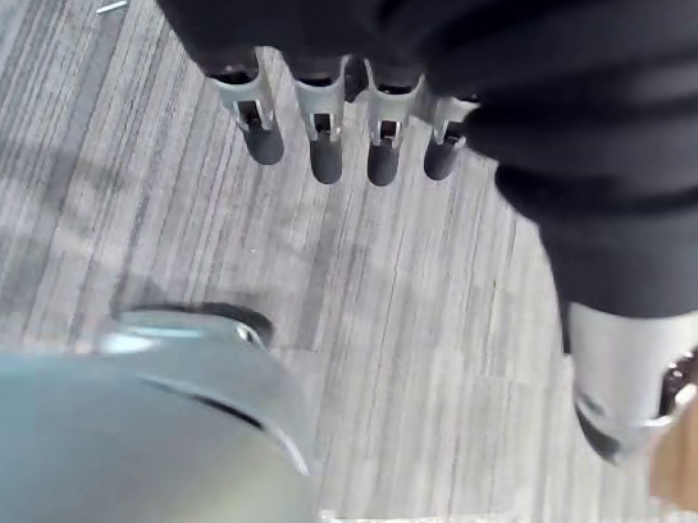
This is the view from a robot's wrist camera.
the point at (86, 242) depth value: 50.6 cm.
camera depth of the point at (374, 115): 16.1 cm.
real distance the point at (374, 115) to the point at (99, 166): 47.5 cm.
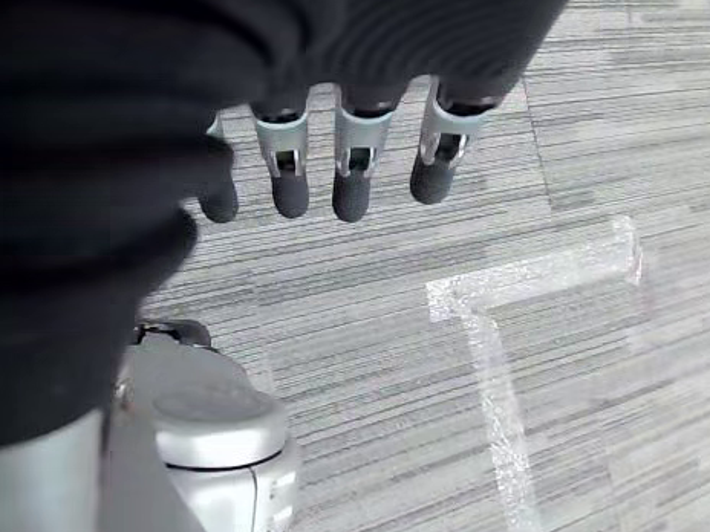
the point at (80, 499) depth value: 10.8 cm.
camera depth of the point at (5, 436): 8.5 cm.
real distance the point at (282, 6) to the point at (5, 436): 9.1 cm.
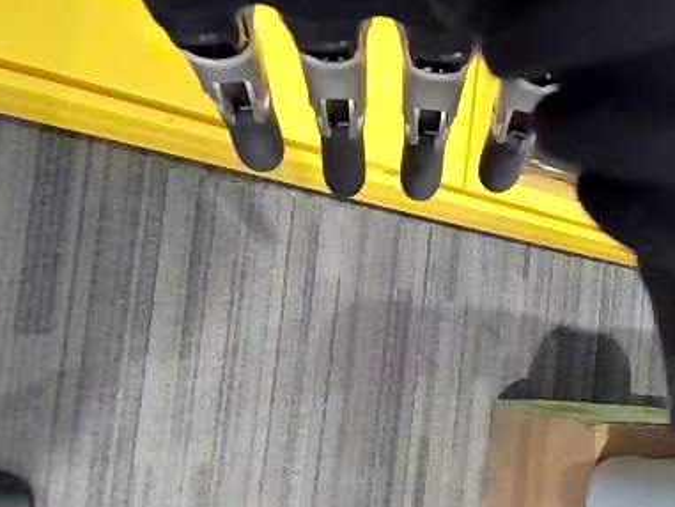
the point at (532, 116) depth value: 7.2 cm.
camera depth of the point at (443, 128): 17.4 cm.
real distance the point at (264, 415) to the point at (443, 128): 50.9 cm.
